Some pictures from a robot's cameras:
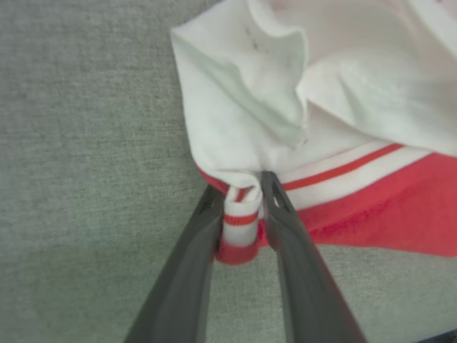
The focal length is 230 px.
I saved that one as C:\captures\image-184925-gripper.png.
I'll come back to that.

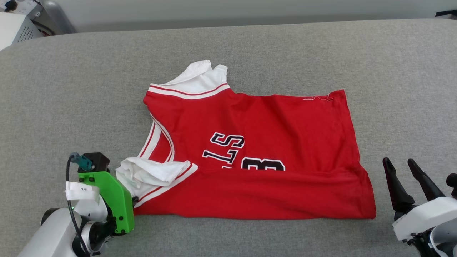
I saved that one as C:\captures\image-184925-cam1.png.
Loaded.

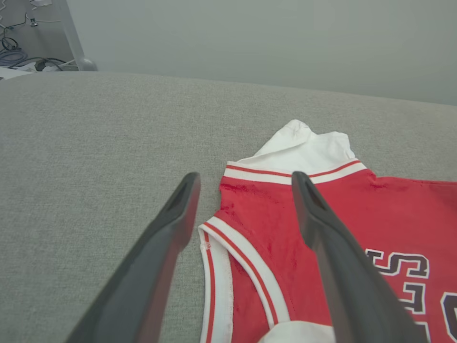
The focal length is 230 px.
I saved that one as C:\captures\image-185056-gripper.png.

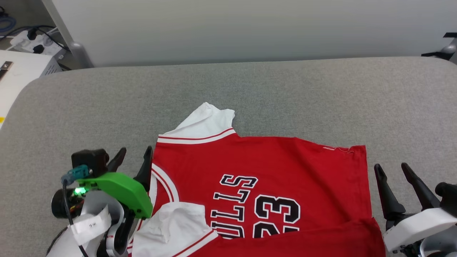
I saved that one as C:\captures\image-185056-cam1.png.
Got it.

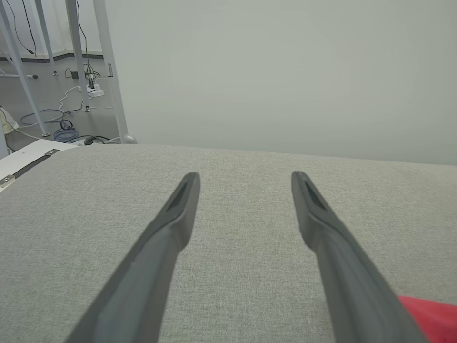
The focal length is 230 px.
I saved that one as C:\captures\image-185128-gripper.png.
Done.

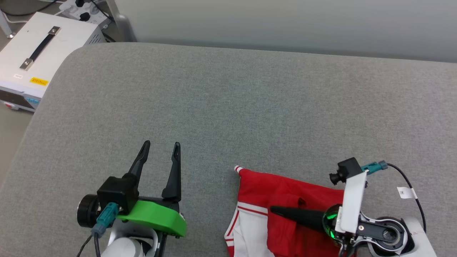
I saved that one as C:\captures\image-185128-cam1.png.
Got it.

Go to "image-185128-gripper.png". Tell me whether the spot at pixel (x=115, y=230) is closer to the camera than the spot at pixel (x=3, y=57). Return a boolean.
true

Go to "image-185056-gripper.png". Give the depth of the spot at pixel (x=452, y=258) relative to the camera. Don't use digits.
twenty-two centimetres

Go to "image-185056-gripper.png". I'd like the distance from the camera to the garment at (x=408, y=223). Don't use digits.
twenty-four centimetres

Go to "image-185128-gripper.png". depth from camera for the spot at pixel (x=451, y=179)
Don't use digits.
forty-three centimetres

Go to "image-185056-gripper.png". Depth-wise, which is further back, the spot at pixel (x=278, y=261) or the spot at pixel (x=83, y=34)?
the spot at pixel (x=83, y=34)

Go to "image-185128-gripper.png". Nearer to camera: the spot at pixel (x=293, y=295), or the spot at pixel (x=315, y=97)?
the spot at pixel (x=293, y=295)

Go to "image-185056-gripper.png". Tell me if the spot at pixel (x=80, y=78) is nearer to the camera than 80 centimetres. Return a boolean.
true

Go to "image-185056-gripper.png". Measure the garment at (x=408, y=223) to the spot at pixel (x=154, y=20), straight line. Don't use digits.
sixty centimetres

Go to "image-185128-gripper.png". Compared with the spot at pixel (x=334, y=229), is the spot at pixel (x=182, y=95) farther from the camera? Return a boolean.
true

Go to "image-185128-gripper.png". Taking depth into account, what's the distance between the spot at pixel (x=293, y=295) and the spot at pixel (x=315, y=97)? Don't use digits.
fifty-three centimetres

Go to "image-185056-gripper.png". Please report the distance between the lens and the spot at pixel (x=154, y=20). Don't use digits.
fifty-one centimetres

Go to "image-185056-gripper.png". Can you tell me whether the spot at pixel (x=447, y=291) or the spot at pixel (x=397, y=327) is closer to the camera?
the spot at pixel (x=397, y=327)

